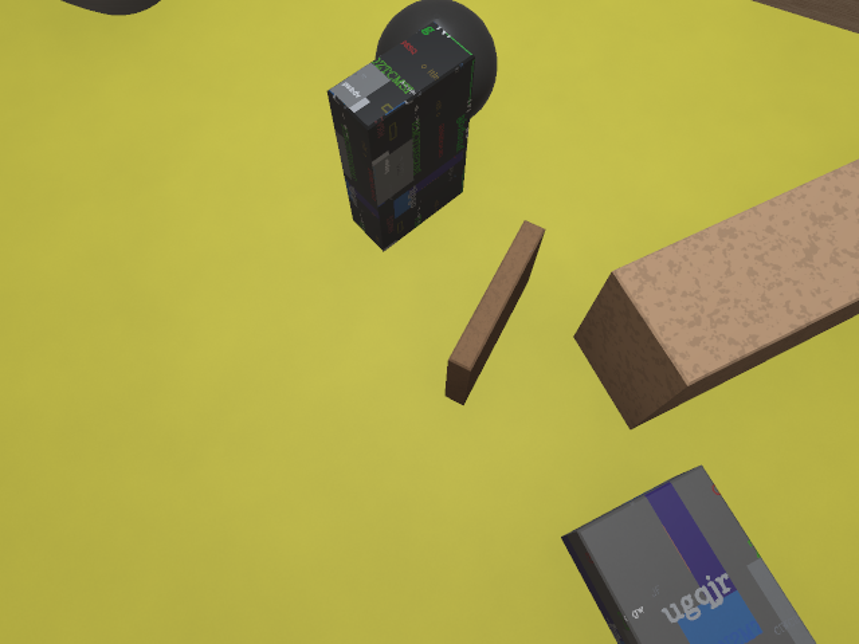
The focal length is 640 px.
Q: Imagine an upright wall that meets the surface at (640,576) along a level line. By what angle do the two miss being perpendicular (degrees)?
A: 0°
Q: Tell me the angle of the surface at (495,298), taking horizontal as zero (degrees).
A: 0°
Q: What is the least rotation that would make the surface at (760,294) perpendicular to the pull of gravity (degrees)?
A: 0°
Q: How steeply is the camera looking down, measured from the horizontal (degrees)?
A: 68°
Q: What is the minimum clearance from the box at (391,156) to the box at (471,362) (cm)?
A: 4.6 centimetres
